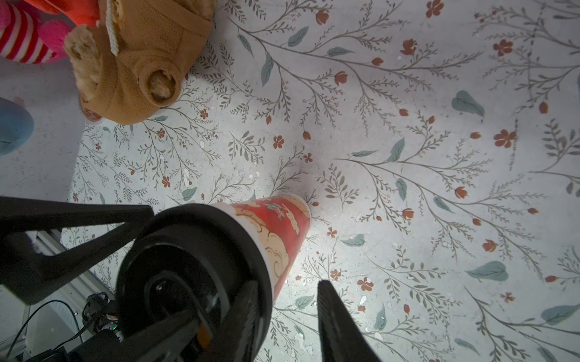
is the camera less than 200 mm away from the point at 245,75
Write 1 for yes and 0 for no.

0

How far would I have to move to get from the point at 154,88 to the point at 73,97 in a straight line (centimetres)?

32.5 cm

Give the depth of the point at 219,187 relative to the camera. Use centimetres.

30.9 cm

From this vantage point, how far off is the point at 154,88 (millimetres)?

239 mm

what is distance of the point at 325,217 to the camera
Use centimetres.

25.9 cm

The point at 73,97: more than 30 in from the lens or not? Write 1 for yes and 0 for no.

0

